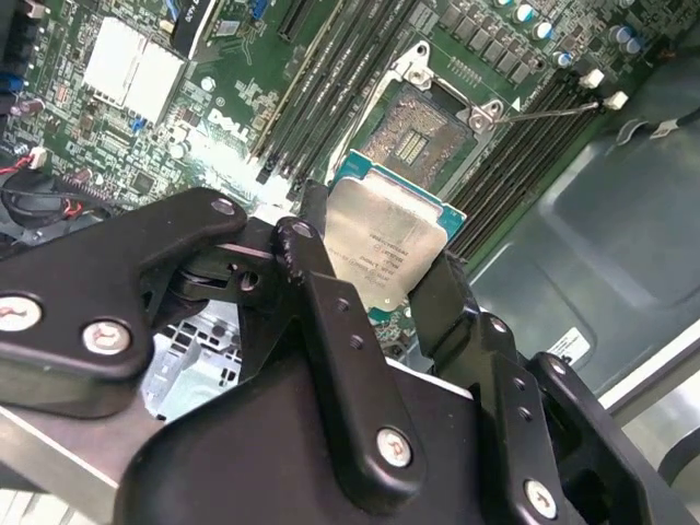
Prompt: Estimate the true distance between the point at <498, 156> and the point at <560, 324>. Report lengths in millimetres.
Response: approximately 112 millimetres

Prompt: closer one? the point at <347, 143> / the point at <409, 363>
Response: the point at <347, 143>

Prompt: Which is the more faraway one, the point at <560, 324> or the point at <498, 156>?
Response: the point at <498, 156>

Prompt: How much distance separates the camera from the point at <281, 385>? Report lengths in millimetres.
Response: approximately 71 millimetres

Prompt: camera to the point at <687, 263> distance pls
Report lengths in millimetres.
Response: approximately 175 millimetres

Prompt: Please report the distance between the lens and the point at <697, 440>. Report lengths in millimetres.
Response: approximately 299 millimetres

